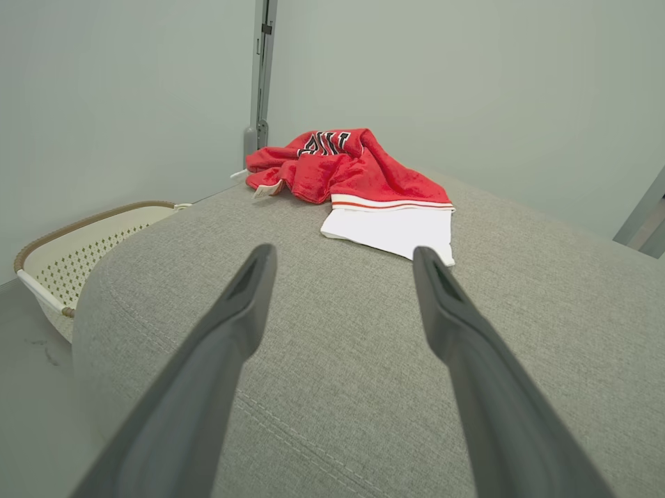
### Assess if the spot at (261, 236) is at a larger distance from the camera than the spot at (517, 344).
yes

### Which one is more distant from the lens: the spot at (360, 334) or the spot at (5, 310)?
the spot at (5, 310)

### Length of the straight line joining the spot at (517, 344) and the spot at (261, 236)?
0.244m

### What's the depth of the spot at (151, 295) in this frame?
0.280m

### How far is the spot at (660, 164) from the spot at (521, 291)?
0.602m

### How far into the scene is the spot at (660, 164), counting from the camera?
0.637m

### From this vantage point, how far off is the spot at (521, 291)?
0.319m

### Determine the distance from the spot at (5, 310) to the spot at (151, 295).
0.513m

